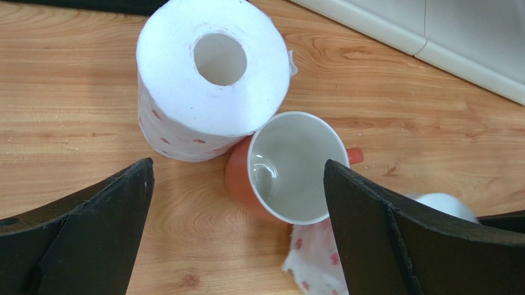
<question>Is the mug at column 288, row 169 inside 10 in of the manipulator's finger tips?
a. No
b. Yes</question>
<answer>b.</answer>
